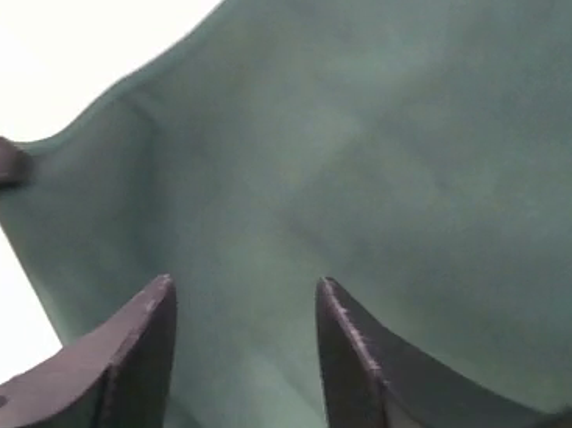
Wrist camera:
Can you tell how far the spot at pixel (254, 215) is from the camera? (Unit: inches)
The spot at pixel (254, 215) sits about 9.5 inches away.
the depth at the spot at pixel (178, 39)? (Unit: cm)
27.2 centimeters from the camera.
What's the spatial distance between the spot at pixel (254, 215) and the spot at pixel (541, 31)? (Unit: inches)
Somewhere around 4.6 inches.
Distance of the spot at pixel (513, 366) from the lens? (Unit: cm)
About 18.8 centimeters.
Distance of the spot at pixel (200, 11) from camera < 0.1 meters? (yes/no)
no
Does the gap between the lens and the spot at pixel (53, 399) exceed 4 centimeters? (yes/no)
yes
